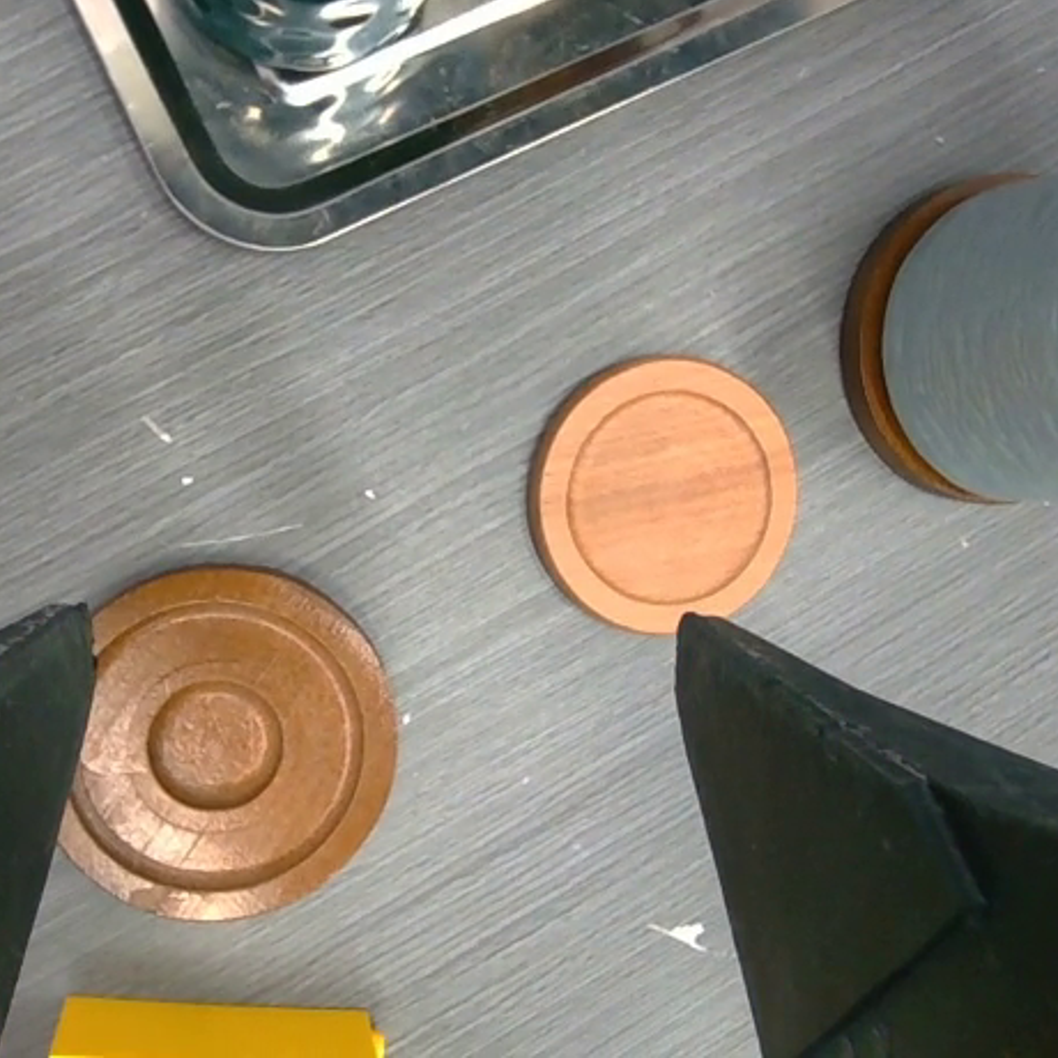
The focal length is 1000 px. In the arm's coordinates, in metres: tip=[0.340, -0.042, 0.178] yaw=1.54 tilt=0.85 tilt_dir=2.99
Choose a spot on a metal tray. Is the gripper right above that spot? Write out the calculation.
Metal tray: pixel (550, 35)
Where the gripper would land: (316, 551)
Gap right in the image: about 0.072 m
Gap up in the image: about 0.160 m
Image right, in the arm's axes = (cos(yaw), sin(yaw)) = (cos(1.54), sin(1.54)) = (0.031, 1.000)
Image up, in the arm's axes = (-sin(yaw), cos(yaw)) = (-1.000, 0.031)
Move = gap right * image right + gap up * image up = 0.072 * (0.031, 1.000) + 0.160 * (-1.000, 0.031) = (-0.158, 0.077) m
Target = tip + move = (0.340, -0.042) + (-0.158, 0.077) = (0.182, 0.035) m
Length of the move = sqrt((-0.158)^2 + 0.077^2) = 0.176 m
Lined up (within 0.02 m)? 0.176 >= 0.02, so no
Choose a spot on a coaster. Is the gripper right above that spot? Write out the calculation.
Coaster: pixel (238, 757)
Where the gripper would land: (316, 551)
Gap right in the image: about -0.025 m
Gap up in the image: about -0.063 m
Image right, in the arm's axes = (cos(yaw), sin(yaw)) = (cos(1.54), sin(1.54)) = (0.031, 1.000)
Image up, in the arm's axes = (-sin(yaw), cos(yaw)) = (-1.000, 0.031)
Move = gap right * image right + gap up * image up = -0.025 * (0.031, 1.000) + (-0.063) * (-1.000, 0.031) = (0.062, -0.027) m
Target = tip + move = (0.340, -0.042) + (0.062, -0.027) = (0.402, -0.069) m
Length of the move = sqrt(0.062^2 + (-0.027)^2) = 0.068 m
Lined up (within 0.02 m)? 0.068 >= 0.02, so no
